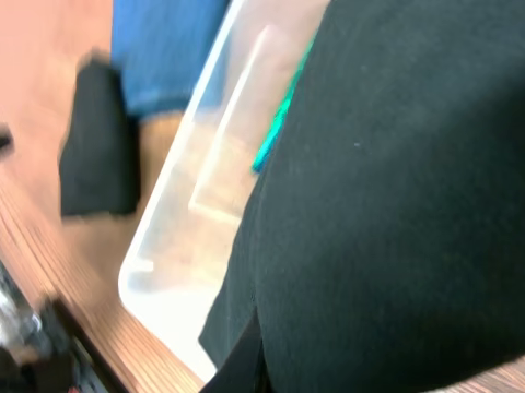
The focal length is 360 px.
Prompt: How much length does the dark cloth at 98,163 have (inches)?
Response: 9 inches

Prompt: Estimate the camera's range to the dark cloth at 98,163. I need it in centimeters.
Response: 52 centimeters

